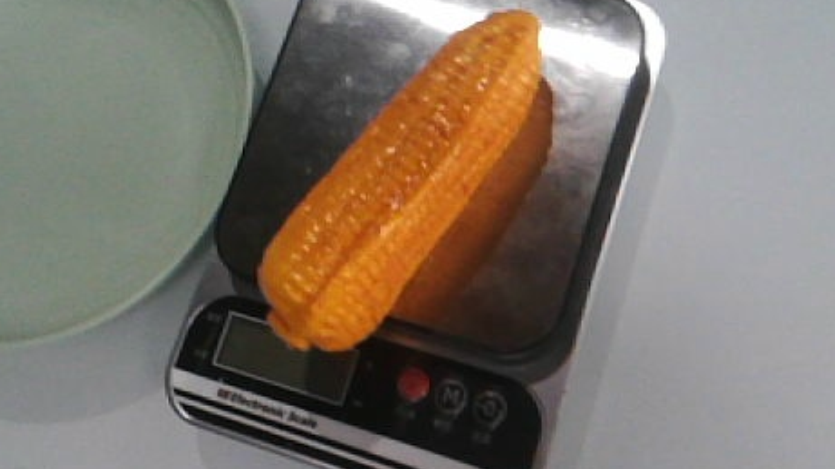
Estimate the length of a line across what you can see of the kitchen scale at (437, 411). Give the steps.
True span ≈ 14.2 cm
Opposite edges: (239, 161), (595, 272)
Span in pixels = √((595 - 239)² + (272 - 161)²) = 373 px
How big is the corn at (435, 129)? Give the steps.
True span ≈ 13.6 cm
Opposite edges: (285, 339), (521, 11)
Span in pixels = √((521 - 285)² + (339 - 11)²) = 404 px
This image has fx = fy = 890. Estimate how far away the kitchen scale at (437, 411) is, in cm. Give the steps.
Depth = focal length × true span / span in pixels = 890 × 14.2 / 373 = 33.9 cm
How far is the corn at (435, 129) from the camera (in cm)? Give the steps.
Depth = focal length × true span / span in pixels = 890 × 13.6 / 404 = 30.0 cm
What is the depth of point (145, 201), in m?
0.38
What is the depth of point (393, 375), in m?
0.32
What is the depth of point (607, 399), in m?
0.33
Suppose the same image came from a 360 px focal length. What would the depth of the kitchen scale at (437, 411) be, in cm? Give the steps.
Depth = focal length × true span / span in pixels = 360 × 14.2 / 373 = 13.7 cm
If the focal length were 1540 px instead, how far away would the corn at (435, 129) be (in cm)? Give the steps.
Depth = focal length × true span / span in pixels = 1540 × 13.6 / 404 = 51.8 cm
